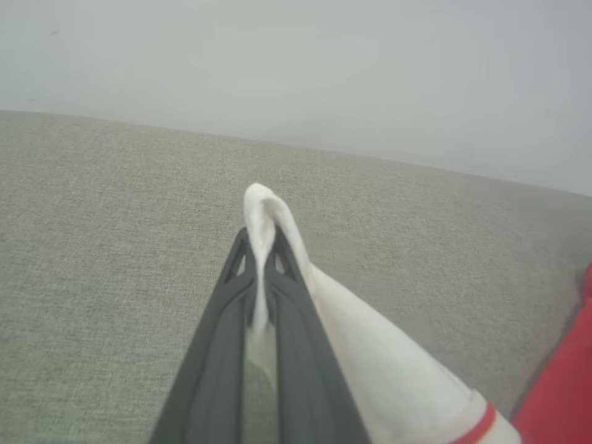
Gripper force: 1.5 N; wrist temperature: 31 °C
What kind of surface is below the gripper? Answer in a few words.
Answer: A grey, fabric-like surface
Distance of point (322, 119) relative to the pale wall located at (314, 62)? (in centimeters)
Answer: 9.7
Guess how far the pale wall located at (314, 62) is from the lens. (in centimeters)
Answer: 46.5
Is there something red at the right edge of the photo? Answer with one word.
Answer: Yes
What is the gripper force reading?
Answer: The gripper force reading is 1.5 N.
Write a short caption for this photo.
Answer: Gripper pinching white cloth
